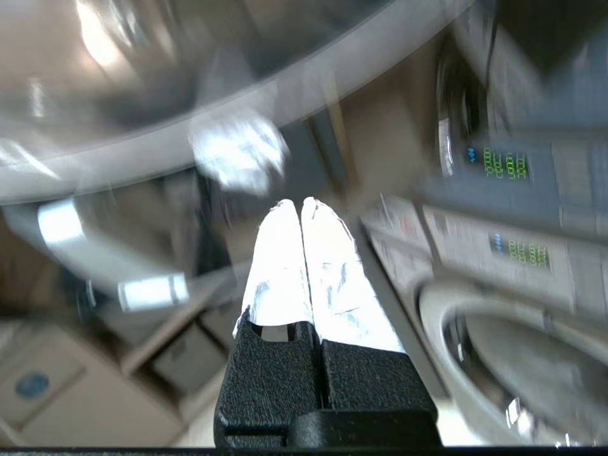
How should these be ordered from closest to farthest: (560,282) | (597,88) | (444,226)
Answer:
(597,88), (560,282), (444,226)

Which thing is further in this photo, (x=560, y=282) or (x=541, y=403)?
(x=541, y=403)

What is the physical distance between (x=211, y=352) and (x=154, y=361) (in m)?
0.241

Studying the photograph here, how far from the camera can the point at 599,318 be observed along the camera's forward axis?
0.465 m

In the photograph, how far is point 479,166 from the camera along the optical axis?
0.424 metres

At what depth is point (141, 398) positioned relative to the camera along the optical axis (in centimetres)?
148.8

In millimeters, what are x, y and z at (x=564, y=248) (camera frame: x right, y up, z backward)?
(254, -20, -427)

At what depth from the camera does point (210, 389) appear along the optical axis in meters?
1.699

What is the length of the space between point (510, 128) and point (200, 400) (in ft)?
5.474

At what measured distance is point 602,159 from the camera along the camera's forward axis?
1.100 ft

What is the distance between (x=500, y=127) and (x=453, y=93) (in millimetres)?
50

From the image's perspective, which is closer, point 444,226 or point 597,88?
point 597,88

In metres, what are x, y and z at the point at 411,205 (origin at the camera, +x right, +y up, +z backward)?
(0.141, 0.030, -0.560)

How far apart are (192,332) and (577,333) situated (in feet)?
4.650

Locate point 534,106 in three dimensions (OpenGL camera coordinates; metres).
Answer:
(0.180, 0.095, -0.340)

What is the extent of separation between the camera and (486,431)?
1.005m

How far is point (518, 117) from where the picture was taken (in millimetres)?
356

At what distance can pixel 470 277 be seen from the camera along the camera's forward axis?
585mm

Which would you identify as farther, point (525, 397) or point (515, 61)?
point (525, 397)

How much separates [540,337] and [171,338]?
134.2cm

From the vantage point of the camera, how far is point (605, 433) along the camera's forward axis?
63.9 cm

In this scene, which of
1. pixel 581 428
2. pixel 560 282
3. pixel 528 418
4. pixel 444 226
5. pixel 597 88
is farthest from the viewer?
pixel 528 418

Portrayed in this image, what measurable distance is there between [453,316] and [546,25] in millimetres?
523
